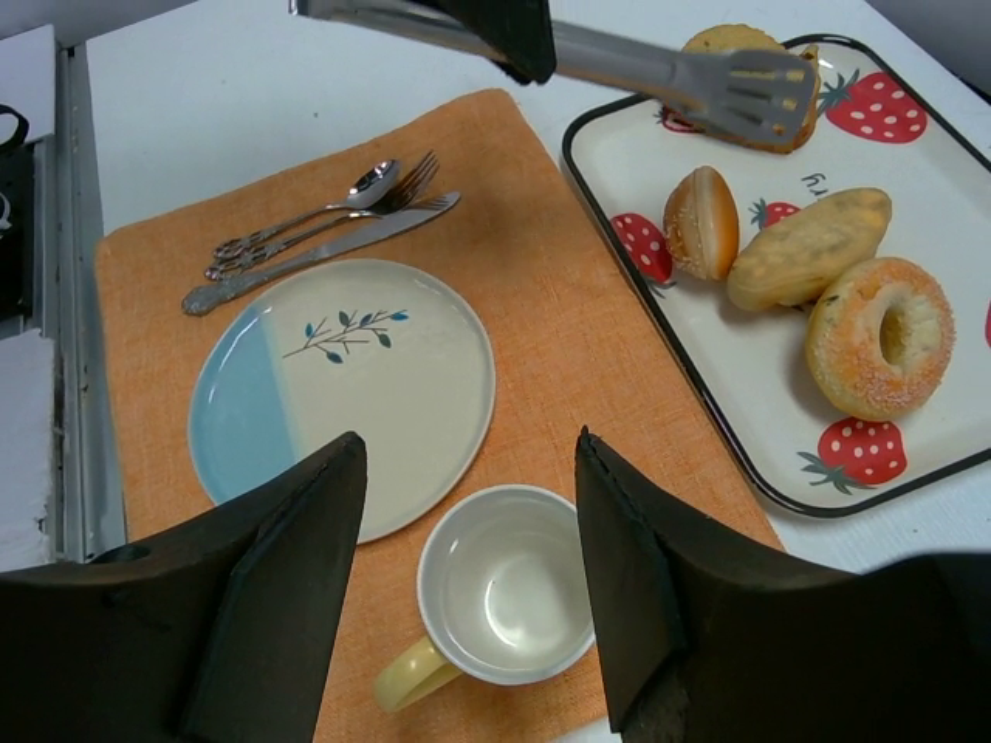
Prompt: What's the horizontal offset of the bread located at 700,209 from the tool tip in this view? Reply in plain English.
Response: 13.7 centimetres to the right, approximately.

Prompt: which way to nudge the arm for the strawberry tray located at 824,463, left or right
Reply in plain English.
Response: That's right.

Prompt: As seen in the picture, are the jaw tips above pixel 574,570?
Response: Yes.

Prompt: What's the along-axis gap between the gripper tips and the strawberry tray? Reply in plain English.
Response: Around 10.6 centimetres to go.

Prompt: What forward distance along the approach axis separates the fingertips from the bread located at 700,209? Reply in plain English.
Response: About 25.2 centimetres.

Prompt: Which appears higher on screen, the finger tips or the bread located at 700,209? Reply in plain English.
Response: In the photo, the bread located at 700,209 appears higher than the finger tips.

